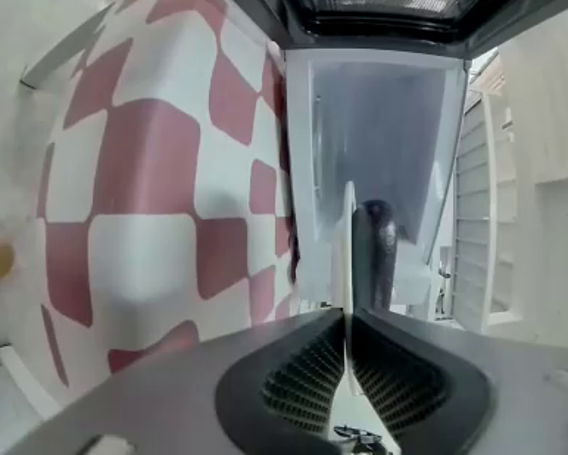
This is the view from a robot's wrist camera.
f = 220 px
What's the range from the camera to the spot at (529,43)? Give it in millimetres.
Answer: about 938mm
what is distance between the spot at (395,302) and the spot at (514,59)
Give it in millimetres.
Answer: about 3061mm
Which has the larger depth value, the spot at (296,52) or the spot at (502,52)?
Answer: the spot at (502,52)
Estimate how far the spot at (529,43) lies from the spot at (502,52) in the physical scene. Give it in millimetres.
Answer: about 362mm
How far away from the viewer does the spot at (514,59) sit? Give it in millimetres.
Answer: about 1133mm
